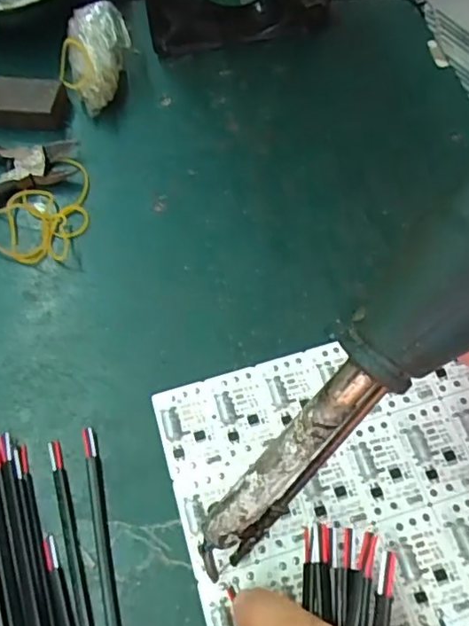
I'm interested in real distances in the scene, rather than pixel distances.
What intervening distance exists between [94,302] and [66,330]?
20mm

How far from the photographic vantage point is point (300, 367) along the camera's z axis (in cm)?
26.5

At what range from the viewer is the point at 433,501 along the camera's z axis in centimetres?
23.9

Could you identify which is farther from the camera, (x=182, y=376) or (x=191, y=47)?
(x=191, y=47)

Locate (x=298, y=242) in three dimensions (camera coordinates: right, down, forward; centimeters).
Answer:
(3.4, -3.8, 29.9)

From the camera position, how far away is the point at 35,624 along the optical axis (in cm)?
21.4

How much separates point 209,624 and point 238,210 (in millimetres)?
198

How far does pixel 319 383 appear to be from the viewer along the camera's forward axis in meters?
0.262

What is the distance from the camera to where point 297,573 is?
0.744 feet

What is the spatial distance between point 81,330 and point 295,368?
0.354 feet

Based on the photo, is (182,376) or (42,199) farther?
(42,199)

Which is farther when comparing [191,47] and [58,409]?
[191,47]

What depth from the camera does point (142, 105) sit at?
347mm

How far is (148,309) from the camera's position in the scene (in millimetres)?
283

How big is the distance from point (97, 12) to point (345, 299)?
24.4cm

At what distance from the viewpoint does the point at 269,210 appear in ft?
1.007

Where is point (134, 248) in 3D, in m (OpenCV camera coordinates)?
(-0.055, -0.036, 0.301)

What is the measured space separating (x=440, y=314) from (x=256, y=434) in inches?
4.54

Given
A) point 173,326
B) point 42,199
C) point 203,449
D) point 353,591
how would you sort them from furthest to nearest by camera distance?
point 42,199 → point 173,326 → point 203,449 → point 353,591

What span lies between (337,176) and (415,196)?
0.145ft

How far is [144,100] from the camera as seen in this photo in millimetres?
350

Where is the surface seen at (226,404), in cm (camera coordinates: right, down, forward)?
(-0.4, 4.1, 25.1)

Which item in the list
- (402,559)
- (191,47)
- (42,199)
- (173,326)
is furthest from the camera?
(191,47)
